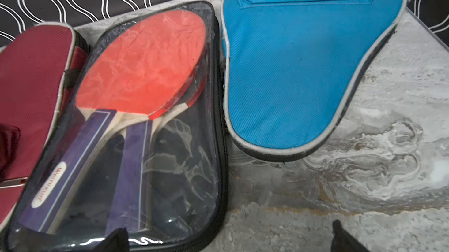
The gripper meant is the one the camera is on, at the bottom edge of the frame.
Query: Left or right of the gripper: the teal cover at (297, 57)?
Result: Right, I think.
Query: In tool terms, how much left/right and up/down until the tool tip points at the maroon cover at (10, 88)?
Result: 25.3 cm to the left and 2.1 cm up, roughly.
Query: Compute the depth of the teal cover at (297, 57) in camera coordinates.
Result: Around 18.4 cm.
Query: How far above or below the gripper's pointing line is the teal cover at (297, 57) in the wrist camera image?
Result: 5.8 cm up.
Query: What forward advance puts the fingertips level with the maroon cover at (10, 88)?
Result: Roughly 15.9 cm ahead of the tips.
